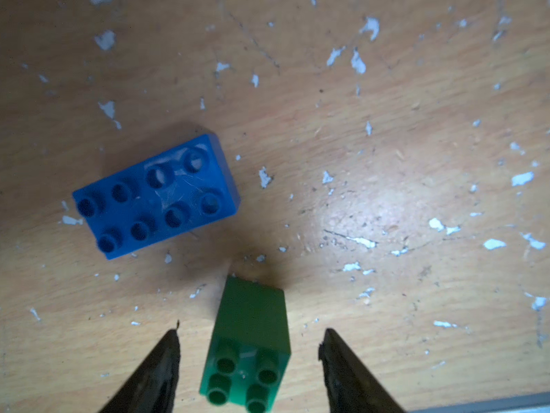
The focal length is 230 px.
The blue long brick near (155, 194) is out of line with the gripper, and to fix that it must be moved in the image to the right.
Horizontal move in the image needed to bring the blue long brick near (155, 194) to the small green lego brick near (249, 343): right.
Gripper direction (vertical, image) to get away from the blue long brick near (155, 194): down.
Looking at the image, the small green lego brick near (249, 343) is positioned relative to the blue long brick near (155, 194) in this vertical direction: down.
